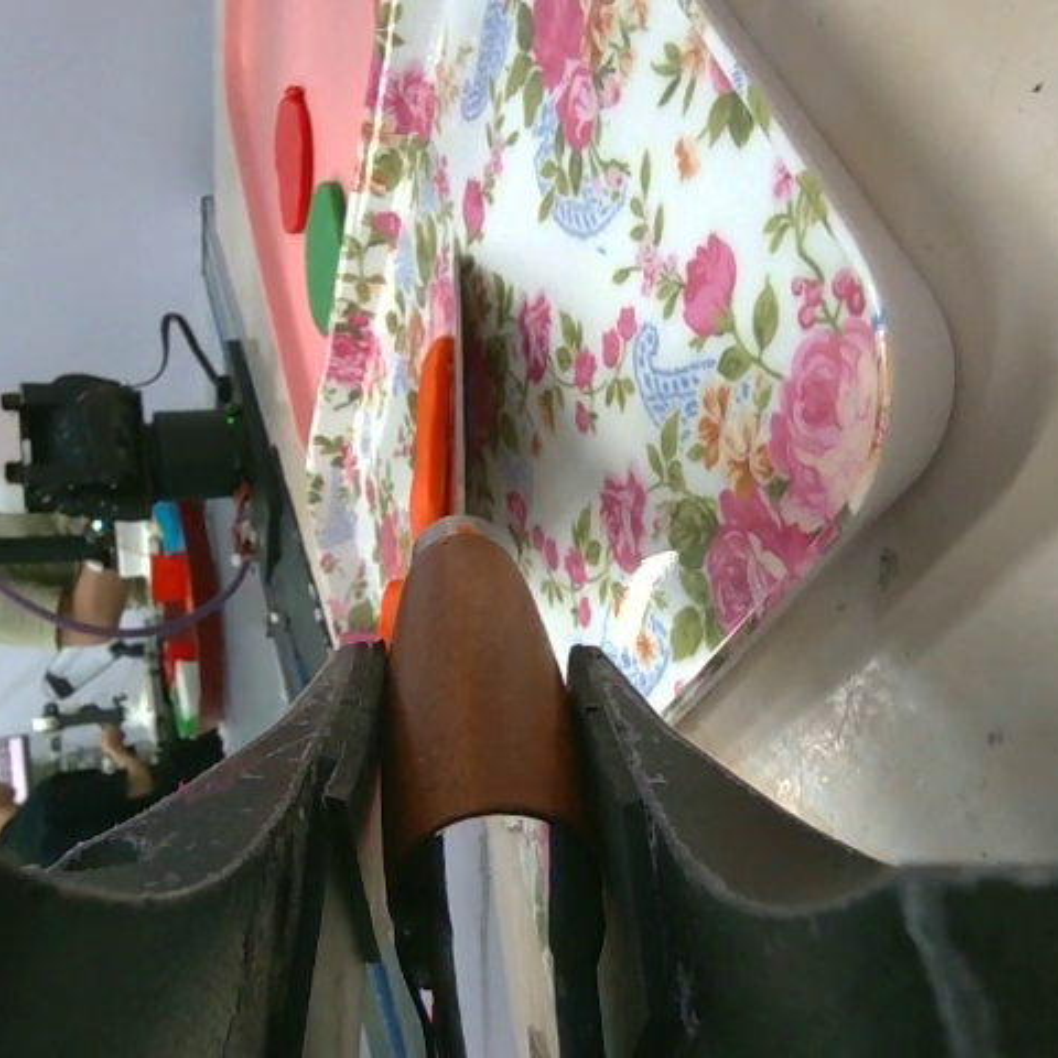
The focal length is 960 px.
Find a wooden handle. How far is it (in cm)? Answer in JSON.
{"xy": [483, 759], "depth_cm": 10.6}
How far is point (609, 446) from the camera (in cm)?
19.0
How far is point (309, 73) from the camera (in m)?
0.417
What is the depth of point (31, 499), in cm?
59.0
